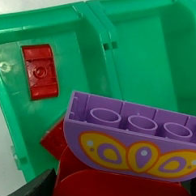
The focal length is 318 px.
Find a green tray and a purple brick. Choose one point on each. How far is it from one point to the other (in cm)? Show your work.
Green tray: pixel (138, 56), depth ≈ 42.6 cm
Purple brick: pixel (138, 136), depth ≈ 11.2 cm
Gap across the image ≈ 10.9 cm
Depth gap = 42.6 - 11.2 = 31.4 cm
Total distance = sqrt(gap across the image^2 + depth gap^2) = sqrt(10.9^2 + 31.4^2) = 33.2 cm
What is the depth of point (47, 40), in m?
0.37
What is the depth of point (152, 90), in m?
0.44
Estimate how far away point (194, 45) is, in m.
0.38
